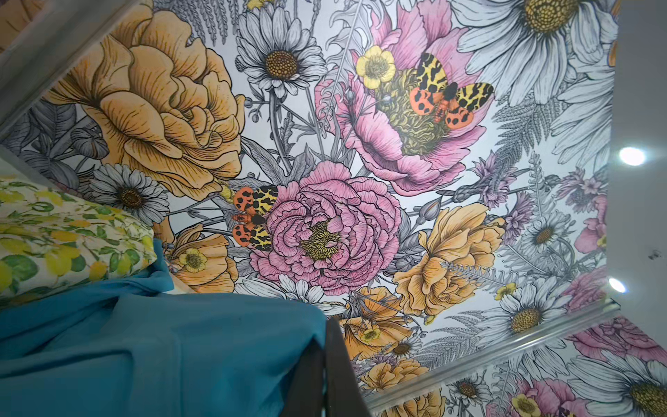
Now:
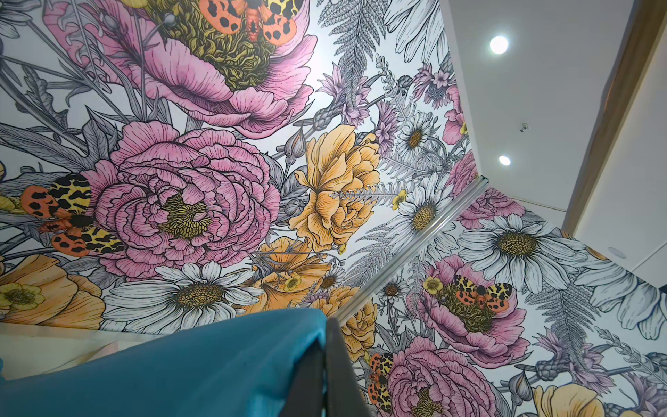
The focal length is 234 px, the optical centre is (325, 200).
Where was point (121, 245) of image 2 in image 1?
[269, 246]
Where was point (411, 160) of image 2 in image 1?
[532, 255]
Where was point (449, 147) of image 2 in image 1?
[579, 255]
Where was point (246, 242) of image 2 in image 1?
[352, 279]
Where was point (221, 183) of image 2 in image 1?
[359, 223]
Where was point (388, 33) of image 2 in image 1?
[550, 136]
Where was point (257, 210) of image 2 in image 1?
[375, 254]
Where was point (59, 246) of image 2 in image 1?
[235, 233]
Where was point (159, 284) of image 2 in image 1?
[275, 288]
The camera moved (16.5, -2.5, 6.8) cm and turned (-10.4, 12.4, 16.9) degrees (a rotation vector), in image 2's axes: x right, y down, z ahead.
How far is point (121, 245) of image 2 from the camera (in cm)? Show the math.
In image 1: (269, 246)
Lens distortion: small
With the camera's turn undone = (269, 246) rotated by (10.4, -12.4, -16.9) degrees = (225, 228)
Shift in x = 225 - 121 = 104 px
Pixels from centre = 225 - 325 = -100 px
Depth = (focal length · move right - pixels from centre · move ahead) / shift = (234 · 16.5 - (-100) · 6.8) / 104 = (3861 - (-680)) / 104 = 4541 / 104 = 43.7 cm
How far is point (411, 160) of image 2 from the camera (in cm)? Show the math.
In image 1: (532, 255)
Lens distortion: small
With the camera's turn undone = (532, 255) rotated by (10.4, -12.4, -16.9) degrees = (455, 161)
Shift in x = 455 - 411 = 44 px
Pixels from centre = 455 - 325 = 130 px
Depth = (focal length · move right - pixels from centre · move ahead) / shift = (234 · 16.5 - 130 · 6.8) / 44 = (3861 - 884) / 44 = 2977 / 44 = 67.7 cm
